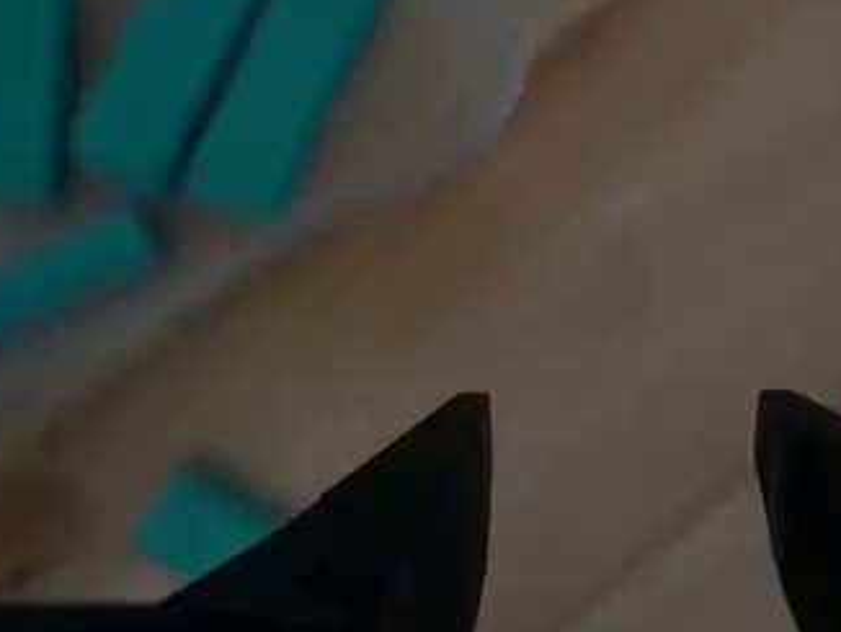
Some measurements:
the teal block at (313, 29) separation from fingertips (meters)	0.15
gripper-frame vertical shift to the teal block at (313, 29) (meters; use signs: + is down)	-0.04
